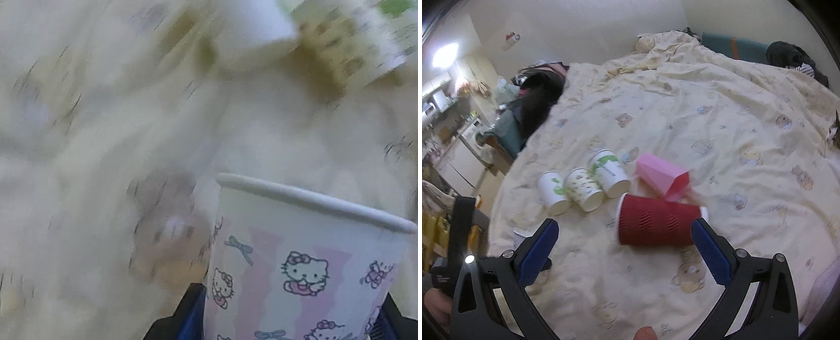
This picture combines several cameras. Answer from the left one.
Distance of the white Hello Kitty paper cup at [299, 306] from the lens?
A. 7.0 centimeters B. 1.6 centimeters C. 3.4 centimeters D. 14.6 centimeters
A
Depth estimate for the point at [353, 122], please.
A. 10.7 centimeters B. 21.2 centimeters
B
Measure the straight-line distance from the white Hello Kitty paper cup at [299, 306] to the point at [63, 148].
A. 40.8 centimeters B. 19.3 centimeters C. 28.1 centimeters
B
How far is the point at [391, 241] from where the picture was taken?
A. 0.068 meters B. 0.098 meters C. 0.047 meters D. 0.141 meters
A
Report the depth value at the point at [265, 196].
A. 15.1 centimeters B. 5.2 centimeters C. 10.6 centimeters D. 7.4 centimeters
D
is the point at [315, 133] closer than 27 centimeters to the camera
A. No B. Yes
B
